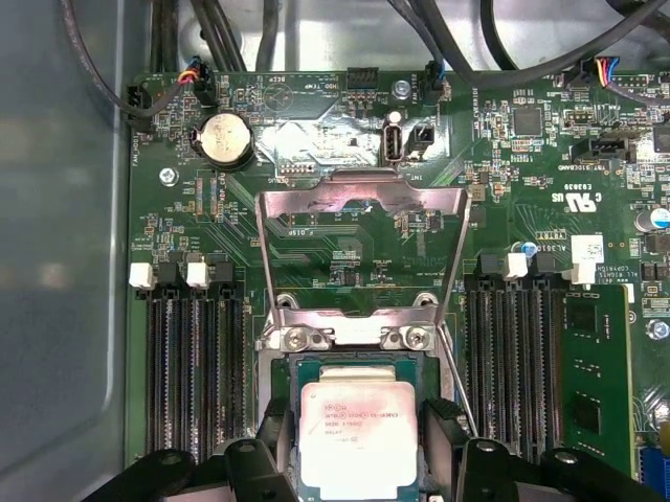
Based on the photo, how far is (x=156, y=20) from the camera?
7.33 inches

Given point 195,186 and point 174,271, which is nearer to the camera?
point 174,271

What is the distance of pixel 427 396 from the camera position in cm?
15.9

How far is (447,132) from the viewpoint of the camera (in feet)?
0.556

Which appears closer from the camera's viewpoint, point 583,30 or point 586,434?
point 586,434

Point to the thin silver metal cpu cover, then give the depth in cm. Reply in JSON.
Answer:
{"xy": [358, 188], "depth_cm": 16.5}

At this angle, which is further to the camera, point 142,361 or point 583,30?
point 583,30

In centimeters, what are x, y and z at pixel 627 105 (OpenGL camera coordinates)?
(12.3, 6.3, -17.1)

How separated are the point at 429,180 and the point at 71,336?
0.461 feet

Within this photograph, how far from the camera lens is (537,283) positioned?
15.9 centimetres

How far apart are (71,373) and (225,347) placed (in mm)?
51

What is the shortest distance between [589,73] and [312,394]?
163mm

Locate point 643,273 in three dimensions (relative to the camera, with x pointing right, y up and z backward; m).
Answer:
(0.125, -0.007, -0.165)

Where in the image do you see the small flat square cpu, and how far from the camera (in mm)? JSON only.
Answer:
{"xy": [358, 429], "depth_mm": 153}

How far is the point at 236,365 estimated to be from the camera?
161mm

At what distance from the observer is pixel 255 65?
0.186 m

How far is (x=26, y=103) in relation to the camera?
0.114m

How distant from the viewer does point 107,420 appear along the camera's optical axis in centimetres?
15.2

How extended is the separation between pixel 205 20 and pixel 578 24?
0.549 ft
